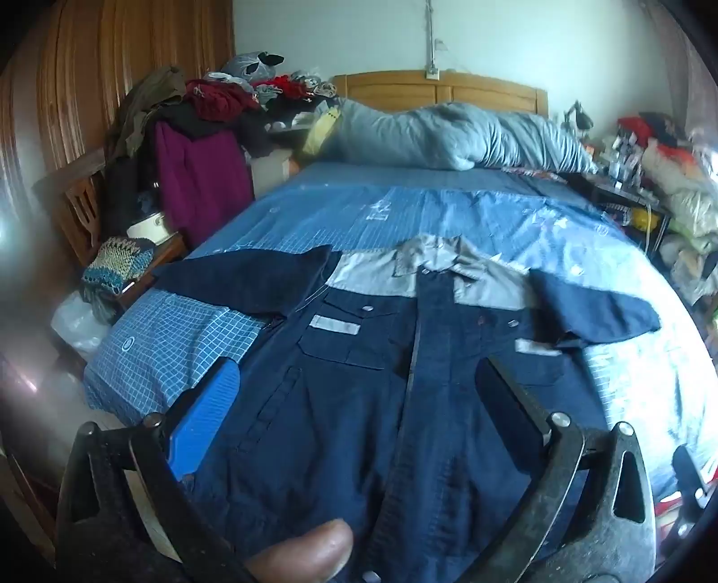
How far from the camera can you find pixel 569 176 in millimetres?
1016

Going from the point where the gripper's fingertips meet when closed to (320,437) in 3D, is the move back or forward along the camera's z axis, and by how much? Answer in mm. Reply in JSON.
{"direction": "forward", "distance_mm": 180}

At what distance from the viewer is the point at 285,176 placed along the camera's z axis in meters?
1.355

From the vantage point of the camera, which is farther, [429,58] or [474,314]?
[429,58]

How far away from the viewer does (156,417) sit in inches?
2.49

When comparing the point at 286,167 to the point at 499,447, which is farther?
the point at 286,167

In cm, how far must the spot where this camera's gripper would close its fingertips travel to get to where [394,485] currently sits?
23.2

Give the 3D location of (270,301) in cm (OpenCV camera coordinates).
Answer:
(-16.5, 3.2, 52.6)

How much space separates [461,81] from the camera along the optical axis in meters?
1.282

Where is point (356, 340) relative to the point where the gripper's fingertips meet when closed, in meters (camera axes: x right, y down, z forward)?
(0.005, 0.057, 0.321)

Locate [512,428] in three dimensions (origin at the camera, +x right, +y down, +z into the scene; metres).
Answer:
(0.053, 0.048, 0.071)

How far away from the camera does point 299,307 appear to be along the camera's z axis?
52.5 cm

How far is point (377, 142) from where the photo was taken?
1237 mm

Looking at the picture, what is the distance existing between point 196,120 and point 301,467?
4.229ft

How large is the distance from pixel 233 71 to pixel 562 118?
89.92 inches

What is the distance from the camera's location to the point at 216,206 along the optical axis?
107.9 cm

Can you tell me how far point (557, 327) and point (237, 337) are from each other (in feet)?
1.891

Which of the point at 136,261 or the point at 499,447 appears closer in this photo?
the point at 499,447

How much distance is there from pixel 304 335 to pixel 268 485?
0.265 meters

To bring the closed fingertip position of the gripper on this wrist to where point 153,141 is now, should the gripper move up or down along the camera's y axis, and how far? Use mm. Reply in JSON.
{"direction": "up", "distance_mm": 601}

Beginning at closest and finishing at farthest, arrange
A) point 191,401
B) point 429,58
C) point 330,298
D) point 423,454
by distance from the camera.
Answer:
point 191,401 < point 423,454 < point 330,298 < point 429,58

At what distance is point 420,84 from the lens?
1360 mm

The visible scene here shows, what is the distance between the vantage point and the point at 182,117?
84.2 centimetres

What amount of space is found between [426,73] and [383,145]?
725 mm

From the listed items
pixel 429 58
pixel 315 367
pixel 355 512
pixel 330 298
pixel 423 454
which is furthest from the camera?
pixel 429 58

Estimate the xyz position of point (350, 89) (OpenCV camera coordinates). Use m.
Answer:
(-0.022, -1.286, 1.477)

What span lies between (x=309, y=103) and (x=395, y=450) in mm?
1773
